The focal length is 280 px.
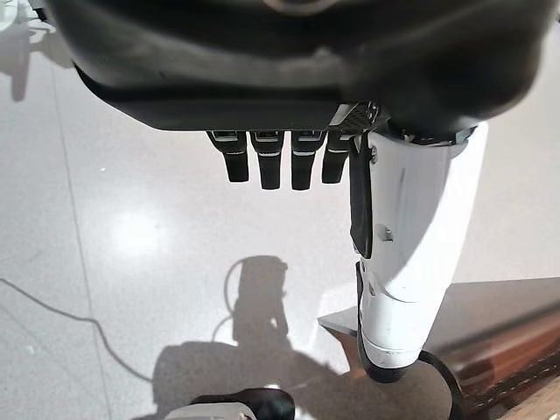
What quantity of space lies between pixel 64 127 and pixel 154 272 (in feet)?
1.42

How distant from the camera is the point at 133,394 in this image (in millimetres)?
483

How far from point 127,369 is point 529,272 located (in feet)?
2.86

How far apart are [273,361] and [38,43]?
993 mm

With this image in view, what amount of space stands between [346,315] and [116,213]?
0.53 m

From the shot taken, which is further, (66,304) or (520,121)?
(520,121)

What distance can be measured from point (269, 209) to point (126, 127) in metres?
0.41

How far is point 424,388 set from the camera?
0.53 m

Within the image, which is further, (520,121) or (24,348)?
(520,121)

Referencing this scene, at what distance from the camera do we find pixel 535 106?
89.0 centimetres

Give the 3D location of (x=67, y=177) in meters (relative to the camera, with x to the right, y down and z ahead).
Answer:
(-0.491, -0.062, 0.638)

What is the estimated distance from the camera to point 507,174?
0.77m

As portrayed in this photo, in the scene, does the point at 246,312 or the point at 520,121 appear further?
the point at 520,121

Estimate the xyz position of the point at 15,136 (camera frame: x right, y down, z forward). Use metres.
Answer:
(-0.637, -0.161, 0.665)

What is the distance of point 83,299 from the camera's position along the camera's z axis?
0.54 meters

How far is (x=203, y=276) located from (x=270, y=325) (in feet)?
0.55

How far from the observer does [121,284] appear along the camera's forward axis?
0.56 metres

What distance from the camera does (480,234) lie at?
0.69 metres

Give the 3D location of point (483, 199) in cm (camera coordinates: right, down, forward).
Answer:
(50.8, -1.5, 73.4)

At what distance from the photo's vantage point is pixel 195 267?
1.922 feet

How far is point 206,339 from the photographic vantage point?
0.53 metres
